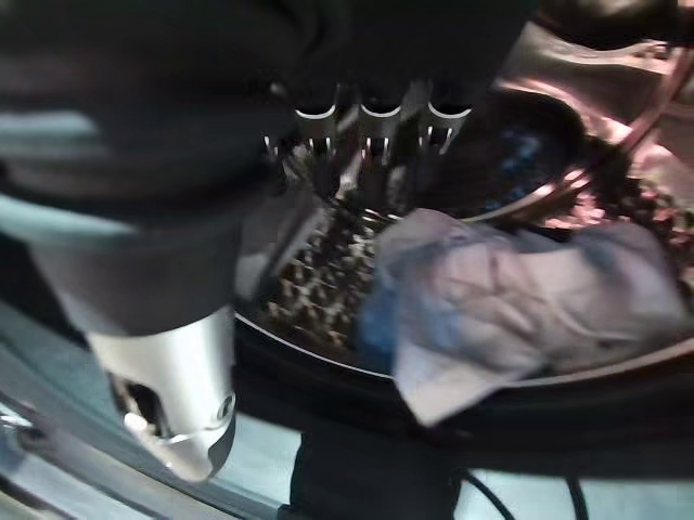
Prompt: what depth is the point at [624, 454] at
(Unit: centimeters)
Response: Somewhere near 16.0 cm.

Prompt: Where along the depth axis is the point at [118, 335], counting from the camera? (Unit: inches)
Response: Close to 2.6 in.

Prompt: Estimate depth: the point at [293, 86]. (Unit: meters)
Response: Close to 0.073 m.

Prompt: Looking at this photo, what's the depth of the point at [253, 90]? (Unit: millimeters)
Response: Depth: 53 mm.

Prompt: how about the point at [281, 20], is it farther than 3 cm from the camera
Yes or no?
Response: Yes.

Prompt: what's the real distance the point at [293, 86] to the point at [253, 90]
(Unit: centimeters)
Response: roughly 2.4 cm

